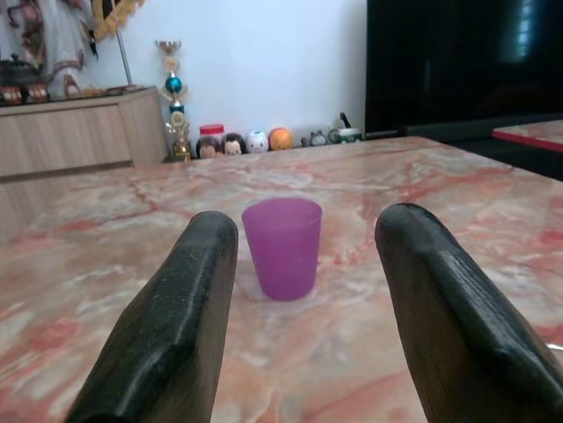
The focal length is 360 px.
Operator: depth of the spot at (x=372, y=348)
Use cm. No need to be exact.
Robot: 29
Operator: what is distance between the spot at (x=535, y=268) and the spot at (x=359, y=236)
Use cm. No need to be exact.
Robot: 19
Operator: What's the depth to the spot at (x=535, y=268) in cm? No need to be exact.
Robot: 37
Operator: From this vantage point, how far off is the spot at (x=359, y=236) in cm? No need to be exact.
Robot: 47
